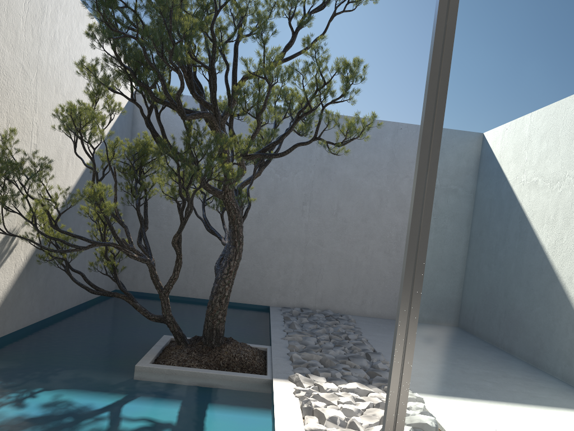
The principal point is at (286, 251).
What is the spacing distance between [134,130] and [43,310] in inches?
121

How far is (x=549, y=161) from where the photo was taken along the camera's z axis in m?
1.07

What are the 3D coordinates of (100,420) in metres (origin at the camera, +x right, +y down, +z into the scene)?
(-1.01, 0.92, 2.69)

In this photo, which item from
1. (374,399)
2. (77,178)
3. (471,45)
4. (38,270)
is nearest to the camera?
(471,45)

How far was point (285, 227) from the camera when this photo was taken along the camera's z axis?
691 centimetres

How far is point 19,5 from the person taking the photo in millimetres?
3614

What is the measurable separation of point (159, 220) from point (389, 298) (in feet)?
11.1

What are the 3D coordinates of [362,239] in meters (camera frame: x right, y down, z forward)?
(1.06, -0.16, 6.97)

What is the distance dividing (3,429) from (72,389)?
2.09 feet

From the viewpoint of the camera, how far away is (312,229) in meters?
6.93

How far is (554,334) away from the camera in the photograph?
1087mm

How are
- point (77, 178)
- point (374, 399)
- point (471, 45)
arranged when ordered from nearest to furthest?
point (471, 45)
point (374, 399)
point (77, 178)

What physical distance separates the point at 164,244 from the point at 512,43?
621 centimetres

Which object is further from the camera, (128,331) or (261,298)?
(261,298)

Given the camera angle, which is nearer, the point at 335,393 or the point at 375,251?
the point at 335,393

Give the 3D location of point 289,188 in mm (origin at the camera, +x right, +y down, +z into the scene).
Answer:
(35, -869, 6886)

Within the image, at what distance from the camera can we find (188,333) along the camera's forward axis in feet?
16.2

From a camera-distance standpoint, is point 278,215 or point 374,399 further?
point 278,215

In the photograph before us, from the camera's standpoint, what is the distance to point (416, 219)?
3.44 feet

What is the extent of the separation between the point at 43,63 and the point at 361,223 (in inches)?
171

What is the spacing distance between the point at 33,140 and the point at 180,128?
291 cm

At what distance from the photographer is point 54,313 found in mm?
4878

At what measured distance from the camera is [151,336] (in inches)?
184
